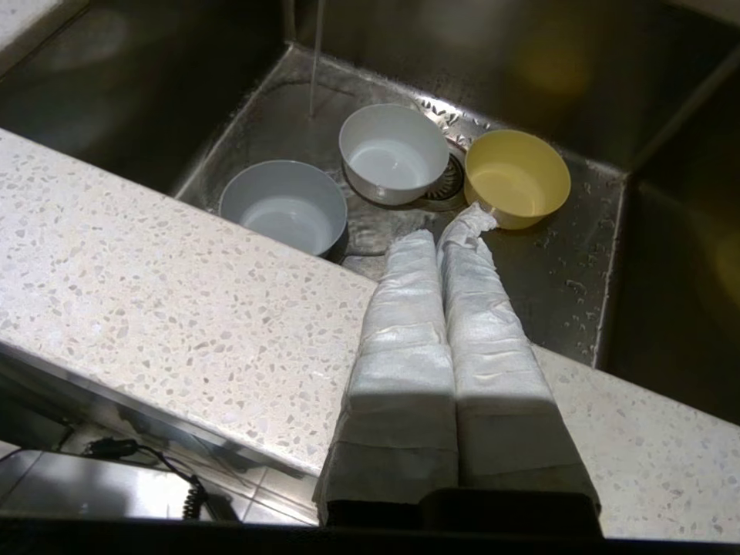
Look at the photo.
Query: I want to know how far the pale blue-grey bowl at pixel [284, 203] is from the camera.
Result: 53.2cm, roughly.
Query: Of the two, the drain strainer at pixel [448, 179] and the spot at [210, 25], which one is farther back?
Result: The drain strainer at pixel [448, 179] is deeper.
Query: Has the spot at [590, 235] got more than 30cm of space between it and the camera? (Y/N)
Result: Y
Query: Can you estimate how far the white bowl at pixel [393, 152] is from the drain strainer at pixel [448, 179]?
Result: I get 7.2cm.
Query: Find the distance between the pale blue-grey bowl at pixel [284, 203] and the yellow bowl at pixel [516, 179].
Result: Estimated: 26.7cm.
